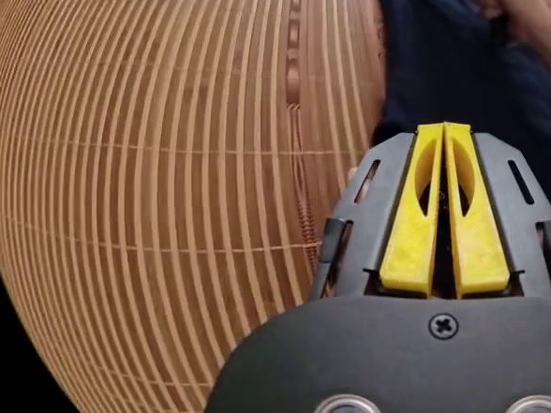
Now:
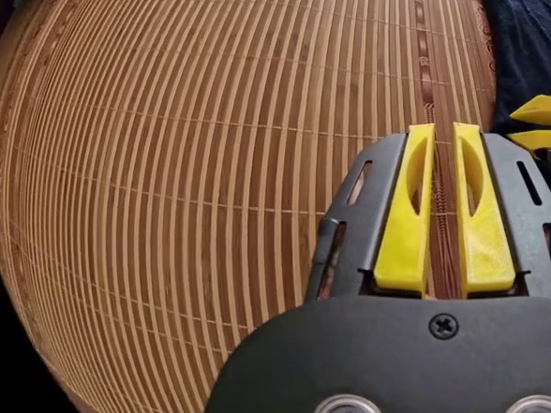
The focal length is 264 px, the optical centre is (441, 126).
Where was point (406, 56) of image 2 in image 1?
[271, 49]
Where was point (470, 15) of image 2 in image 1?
[360, 2]
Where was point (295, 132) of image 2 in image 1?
[135, 150]
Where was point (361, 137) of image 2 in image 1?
[206, 152]
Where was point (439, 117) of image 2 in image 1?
[306, 120]
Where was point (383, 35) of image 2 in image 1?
[246, 25]
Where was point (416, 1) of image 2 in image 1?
out of view
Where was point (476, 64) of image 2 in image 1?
[360, 55]
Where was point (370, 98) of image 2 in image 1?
[220, 103]
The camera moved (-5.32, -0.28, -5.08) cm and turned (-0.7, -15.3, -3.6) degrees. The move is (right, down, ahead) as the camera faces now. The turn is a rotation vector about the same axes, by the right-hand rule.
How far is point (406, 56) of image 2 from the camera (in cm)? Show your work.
Same point in image 1: (271, 49)
Lens distortion: too large to triangulate
Depth by eye ≈ 29.6 cm
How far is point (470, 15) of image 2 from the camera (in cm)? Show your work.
Same point in image 1: (360, 2)
Lens distortion: too large to triangulate
Depth by eye ≈ 37.2 cm
